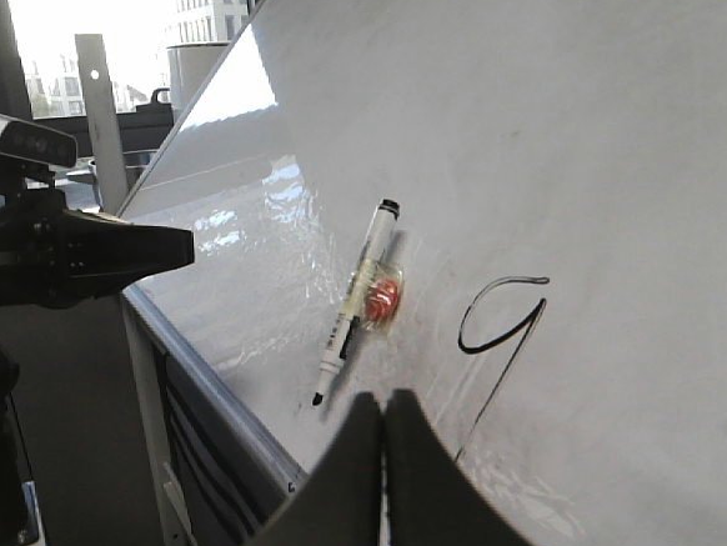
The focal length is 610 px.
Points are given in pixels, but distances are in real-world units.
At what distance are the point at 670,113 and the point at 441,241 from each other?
0.145m

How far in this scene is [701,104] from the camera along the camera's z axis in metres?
0.296

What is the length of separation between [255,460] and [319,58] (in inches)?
16.92

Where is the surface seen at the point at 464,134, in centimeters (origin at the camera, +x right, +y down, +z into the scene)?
(6.9, -9.5, 41.7)

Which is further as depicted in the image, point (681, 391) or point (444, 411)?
point (444, 411)

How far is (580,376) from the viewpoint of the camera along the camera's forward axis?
0.276 meters

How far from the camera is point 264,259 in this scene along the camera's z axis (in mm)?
543

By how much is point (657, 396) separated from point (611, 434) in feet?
0.080

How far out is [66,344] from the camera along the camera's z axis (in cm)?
100.8

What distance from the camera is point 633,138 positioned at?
0.315m

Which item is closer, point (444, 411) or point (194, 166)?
point (444, 411)

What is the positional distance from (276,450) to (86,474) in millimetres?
827

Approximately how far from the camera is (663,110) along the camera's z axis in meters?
0.310

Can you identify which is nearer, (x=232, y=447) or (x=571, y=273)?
(x=571, y=273)

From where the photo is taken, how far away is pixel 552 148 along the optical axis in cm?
35.3

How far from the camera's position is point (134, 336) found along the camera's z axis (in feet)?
3.287

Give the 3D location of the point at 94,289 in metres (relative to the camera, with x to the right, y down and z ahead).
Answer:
(-0.162, 0.010, 0.376)

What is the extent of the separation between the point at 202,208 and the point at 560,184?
465 millimetres

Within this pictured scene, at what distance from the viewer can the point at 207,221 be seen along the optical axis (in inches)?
26.39

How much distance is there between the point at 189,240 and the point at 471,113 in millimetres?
208

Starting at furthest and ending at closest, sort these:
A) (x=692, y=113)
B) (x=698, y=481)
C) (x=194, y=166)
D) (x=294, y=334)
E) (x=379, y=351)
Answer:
(x=194, y=166), (x=294, y=334), (x=379, y=351), (x=692, y=113), (x=698, y=481)

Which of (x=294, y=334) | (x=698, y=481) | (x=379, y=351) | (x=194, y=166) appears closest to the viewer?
(x=698, y=481)

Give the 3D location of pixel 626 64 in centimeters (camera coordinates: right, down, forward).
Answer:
(14.8, -11.8, 34.2)
